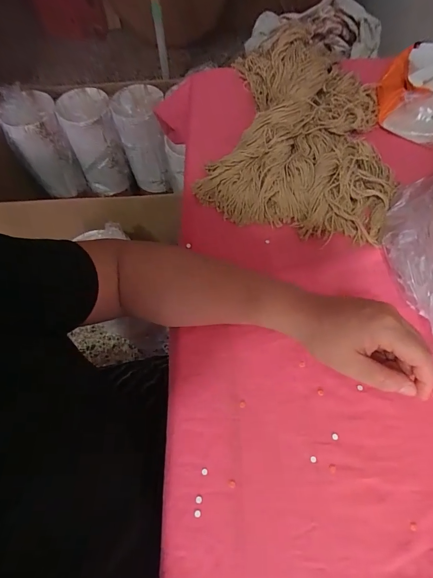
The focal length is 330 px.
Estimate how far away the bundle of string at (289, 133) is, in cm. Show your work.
Edges: (302, 25), (237, 224)
Physical size ~ 28.6 cm
Size in pixels = sqrt((302 - 237)**2 + (224 - 25)**2) = 209 px
Depth = focal length * physical size / size in pixels = 330 * 28.6 / 209 = 45.2 cm
